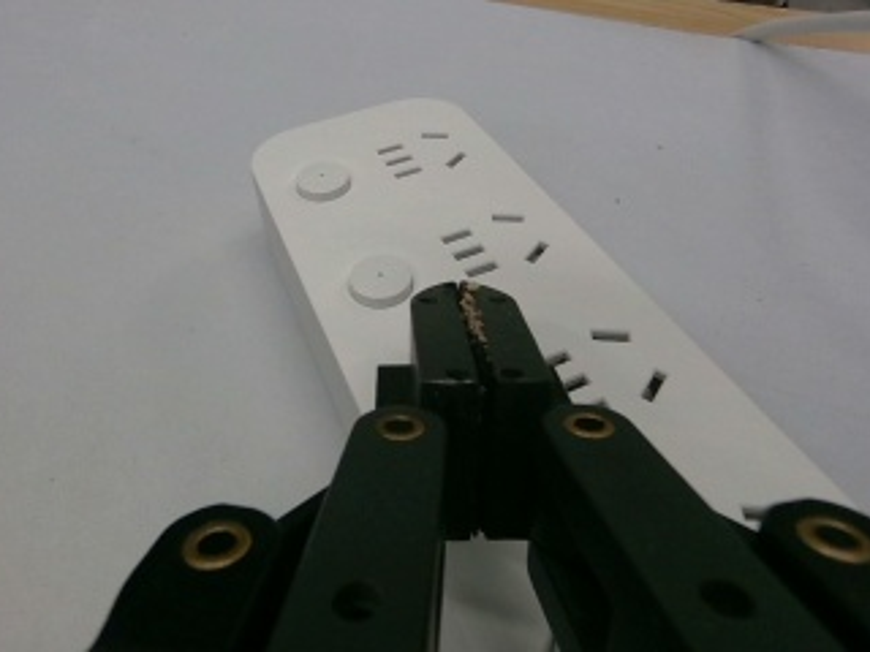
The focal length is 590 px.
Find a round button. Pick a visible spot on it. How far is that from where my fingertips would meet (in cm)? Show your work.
Where the fingertips would meet: pixel (453, 371), depth: about 11.2 cm
Round button: pixel (381, 275), depth: about 13.1 cm
Forward = object depth - fingertip depth = 13.1 - 11.2 = 1.9 cm
Right of the fingertips: about -1.4 cm
Down from the fingertips: about -2.0 cm
Distance = sqrt(forward^2 + right^2 + down^2) = sqrt(1.9^2 + (-1.4)^2 + (-2.0)^2) = 3.1 cm
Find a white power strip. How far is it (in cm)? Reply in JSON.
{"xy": [406, 210], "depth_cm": 14.8}
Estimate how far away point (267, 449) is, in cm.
14.1
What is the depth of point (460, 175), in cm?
15.7
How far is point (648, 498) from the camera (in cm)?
5.8
